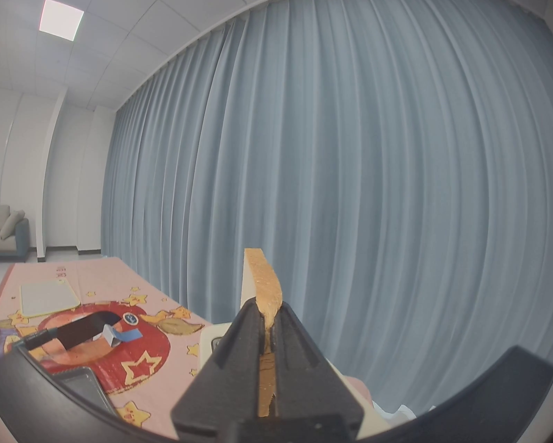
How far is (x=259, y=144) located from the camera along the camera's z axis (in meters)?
0.94

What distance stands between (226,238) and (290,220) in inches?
17.33

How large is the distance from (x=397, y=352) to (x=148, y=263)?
81.39 inches

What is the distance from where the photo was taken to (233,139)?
102.9cm

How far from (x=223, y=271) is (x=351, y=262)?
2.442 feet

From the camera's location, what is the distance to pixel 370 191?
700mm

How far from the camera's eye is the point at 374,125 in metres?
0.67

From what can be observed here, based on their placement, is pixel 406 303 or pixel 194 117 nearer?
pixel 406 303

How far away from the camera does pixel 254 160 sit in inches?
37.43

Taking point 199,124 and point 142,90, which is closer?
point 199,124

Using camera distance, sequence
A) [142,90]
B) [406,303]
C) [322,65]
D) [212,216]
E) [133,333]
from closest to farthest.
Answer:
[133,333] → [406,303] → [322,65] → [212,216] → [142,90]

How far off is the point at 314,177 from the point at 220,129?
0.76m

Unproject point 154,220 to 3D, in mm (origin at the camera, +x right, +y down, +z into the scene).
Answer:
(-1129, 5, 1475)

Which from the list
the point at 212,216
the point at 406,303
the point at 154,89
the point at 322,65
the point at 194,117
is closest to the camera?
the point at 406,303

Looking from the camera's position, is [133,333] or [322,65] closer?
[133,333]

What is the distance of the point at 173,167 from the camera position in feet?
4.32

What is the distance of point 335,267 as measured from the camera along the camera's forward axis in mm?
790

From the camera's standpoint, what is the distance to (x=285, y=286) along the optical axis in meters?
0.89

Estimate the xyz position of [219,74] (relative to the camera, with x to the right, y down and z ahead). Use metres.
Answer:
(-0.421, -1.098, 1.063)

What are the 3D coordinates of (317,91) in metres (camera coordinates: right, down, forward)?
(0.213, -0.645, 0.761)

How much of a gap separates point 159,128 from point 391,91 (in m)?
1.96

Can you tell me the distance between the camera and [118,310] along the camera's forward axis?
380 millimetres

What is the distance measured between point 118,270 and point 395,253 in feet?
3.94
